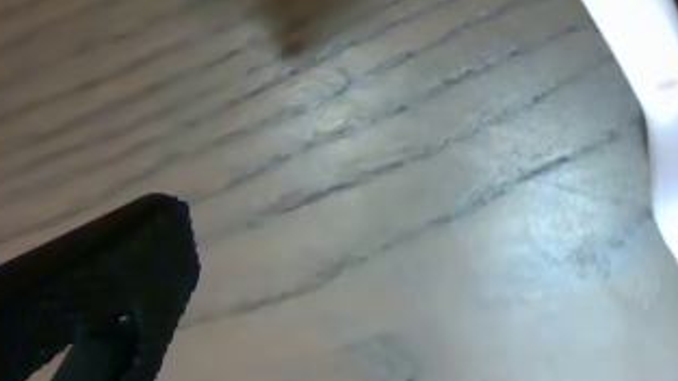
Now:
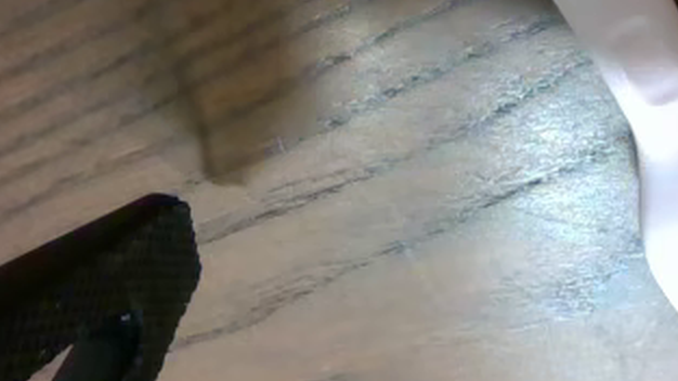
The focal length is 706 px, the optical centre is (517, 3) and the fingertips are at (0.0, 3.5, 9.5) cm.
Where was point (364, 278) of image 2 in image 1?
[413, 246]
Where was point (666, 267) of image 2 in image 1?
[672, 230]
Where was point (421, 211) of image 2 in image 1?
[467, 184]
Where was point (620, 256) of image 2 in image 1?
[632, 225]
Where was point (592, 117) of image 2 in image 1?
[609, 103]
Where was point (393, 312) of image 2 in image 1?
[437, 277]
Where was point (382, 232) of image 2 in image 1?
[432, 204]
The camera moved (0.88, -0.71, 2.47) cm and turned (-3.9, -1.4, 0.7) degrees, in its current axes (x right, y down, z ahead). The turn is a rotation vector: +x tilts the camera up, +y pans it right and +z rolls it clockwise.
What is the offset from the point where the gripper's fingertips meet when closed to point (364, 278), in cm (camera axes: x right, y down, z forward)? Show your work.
Same point in image 1: (413, 246)
Lens distortion: small
Without the rotation = (413, 246) rotated by (3.9, 1.4, -0.7) degrees = (435, 194)
Shift in y = 194 - 278 = -84 px
Pixels from centre = 194 - 3 = 191 px
Depth = (focal length × move down - pixels from centre × move ahead) / shift = (706 × (-0.71) - 191 × 2.47) / (-84) = (-501.26 - 471.77) / (-84) = -973.03 / (-84) = 11.6 cm
Right of the camera = (x - centre x) × depth / focal length = (364 - 517) × 11.6 / 706 = -2.5 cm
Down from the camera = (y - centre y) × depth / focal length = (278 - 3) × 11.6 / 706 = 4.5 cm
From the fingertips = (right, down, depth) - fingertips = (-2.5, 4.5, 11.6) - (0.0, 3.5, 9.5) = (-2.5, 1.0, 2.1) cm
If I closed now, would that point be between the fingertips? no
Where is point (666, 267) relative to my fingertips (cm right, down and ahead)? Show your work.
Same point in image 1: (672, 230)
Lens distortion: small
Without the rotation = (672, 230) rotated by (3.9, 1.4, -0.7) degrees = (689, 177)
Shift in y = 177 - 267 = -90 px
Pixels from centre = 177 - 3 = 174 px
Depth = (focal length × move down - pixels from centre × move ahead) / shift = (706 × (-0.71) - 174 × 2.47) / (-90) = (-501.26 - 429.78) / (-90) = -931.04 / (-90) = 10.3 cm
Right of the camera = (x - centre x) × depth / focal length = (666 - 517) × 10.3 / 706 = 2.2 cm
Down from the camera = (y - centre y) × depth / focal length = (267 - 3) × 10.3 / 706 = 3.9 cm
From the fingertips = (right, down, depth) - fingertips = (2.2, 3.9, 10.3) - (0.0, 3.5, 9.5) = (2.2, 0.4, 0.8) cm
If I closed now, would that point be between the fingertips? maybe
